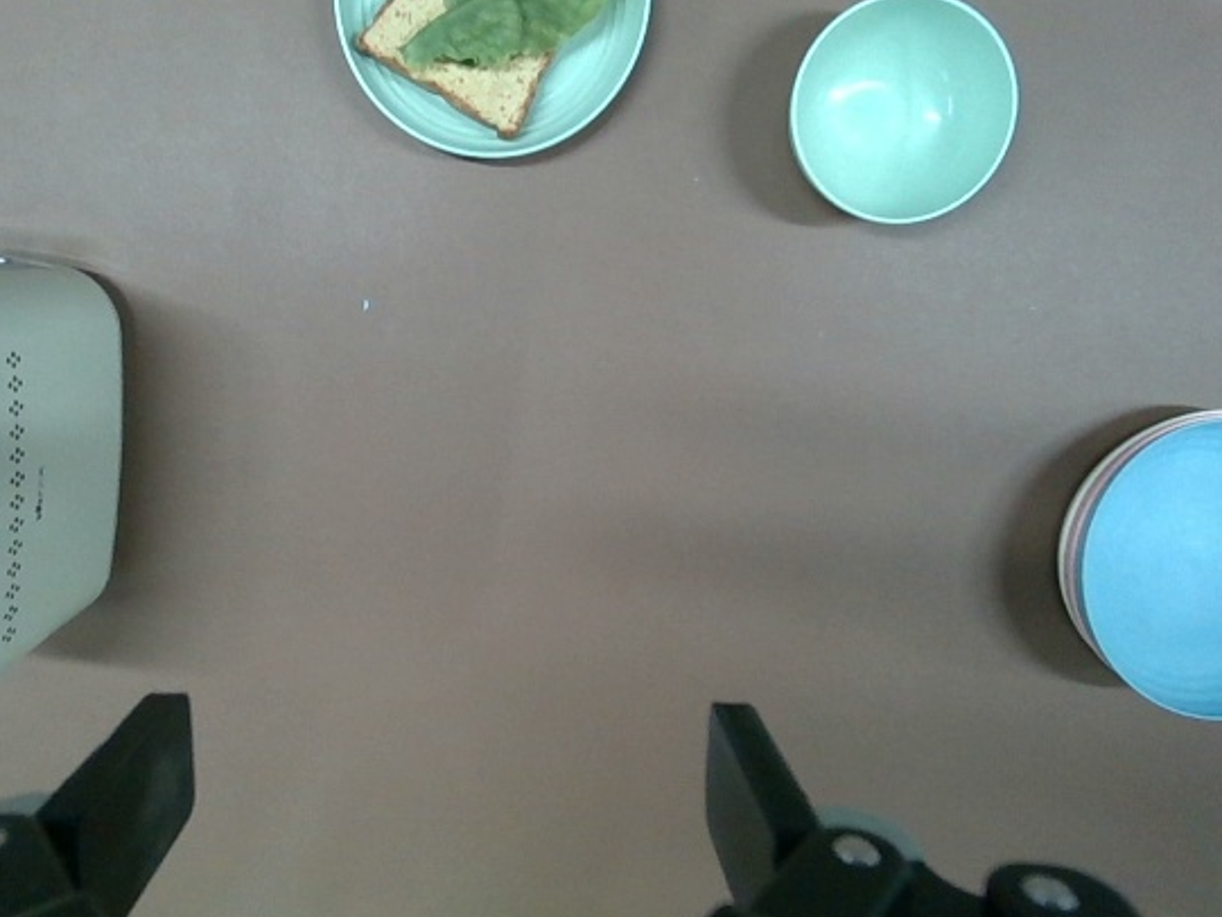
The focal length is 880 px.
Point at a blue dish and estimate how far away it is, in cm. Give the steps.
Position in the image: (1164, 570)
Edge pixels: (1139, 432), (1139, 694)
Apparent size = 694 - 432 = 262 px
Real size ~ 17.7 cm
Depth = focal length * real size / apparent size = 880 * 17.7 / 262 = 59.5 cm
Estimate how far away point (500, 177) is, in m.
0.588
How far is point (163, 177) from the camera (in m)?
0.595
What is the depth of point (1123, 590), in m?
0.594
